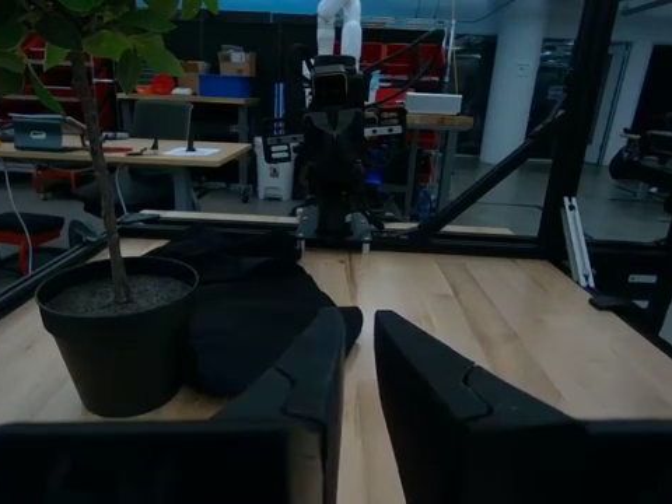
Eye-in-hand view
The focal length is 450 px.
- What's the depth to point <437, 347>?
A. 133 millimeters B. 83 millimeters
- B
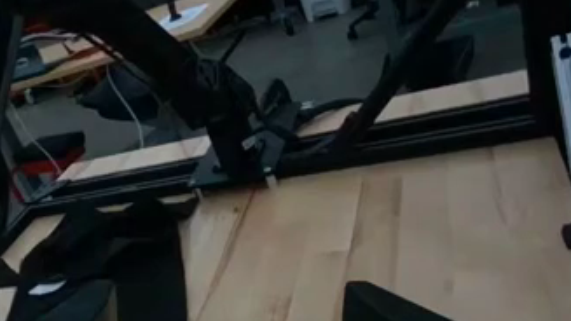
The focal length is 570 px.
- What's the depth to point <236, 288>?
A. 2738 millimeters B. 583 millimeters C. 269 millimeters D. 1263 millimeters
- B
